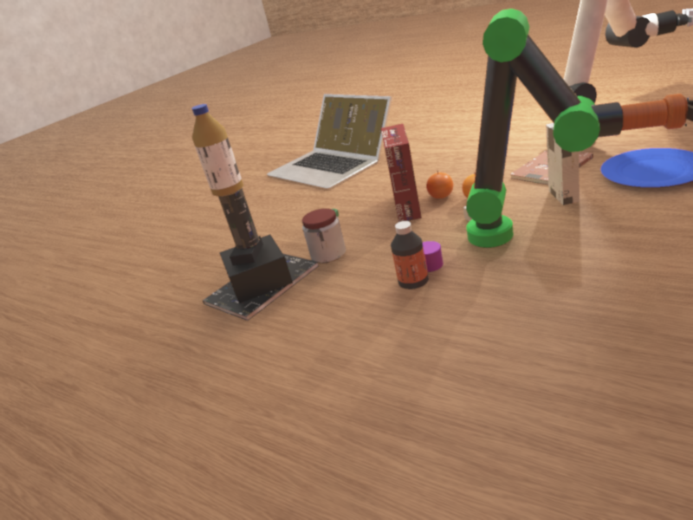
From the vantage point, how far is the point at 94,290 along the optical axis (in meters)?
1.437

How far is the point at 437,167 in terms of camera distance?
1649mm

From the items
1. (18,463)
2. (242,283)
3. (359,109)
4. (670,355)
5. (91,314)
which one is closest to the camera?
(670,355)

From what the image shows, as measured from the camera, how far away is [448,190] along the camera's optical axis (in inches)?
56.28

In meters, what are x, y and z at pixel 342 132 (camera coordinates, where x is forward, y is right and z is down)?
(1.903, -0.013, -0.432)

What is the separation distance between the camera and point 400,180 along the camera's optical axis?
1340 millimetres

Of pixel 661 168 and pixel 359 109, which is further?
pixel 359 109

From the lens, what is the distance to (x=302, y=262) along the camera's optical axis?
1.303m

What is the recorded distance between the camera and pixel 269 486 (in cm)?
78.2

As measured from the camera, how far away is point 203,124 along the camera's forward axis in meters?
1.076

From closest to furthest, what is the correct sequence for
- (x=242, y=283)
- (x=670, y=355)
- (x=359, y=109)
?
(x=670, y=355) < (x=242, y=283) < (x=359, y=109)

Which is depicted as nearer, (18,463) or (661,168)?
(18,463)

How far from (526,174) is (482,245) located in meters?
0.356

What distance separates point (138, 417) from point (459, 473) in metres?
0.560

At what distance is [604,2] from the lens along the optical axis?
4.636ft

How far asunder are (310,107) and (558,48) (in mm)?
1165

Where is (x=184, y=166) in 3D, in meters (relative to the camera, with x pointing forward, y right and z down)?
(2.224, -0.639, -0.368)

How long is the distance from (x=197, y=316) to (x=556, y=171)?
0.867 metres

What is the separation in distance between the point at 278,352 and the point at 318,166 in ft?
3.063

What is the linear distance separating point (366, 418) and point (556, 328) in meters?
0.353

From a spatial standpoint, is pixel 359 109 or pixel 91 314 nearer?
pixel 91 314

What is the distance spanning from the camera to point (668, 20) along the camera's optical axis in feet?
5.184

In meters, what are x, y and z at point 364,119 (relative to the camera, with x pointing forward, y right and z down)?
(1.831, 0.058, -0.459)
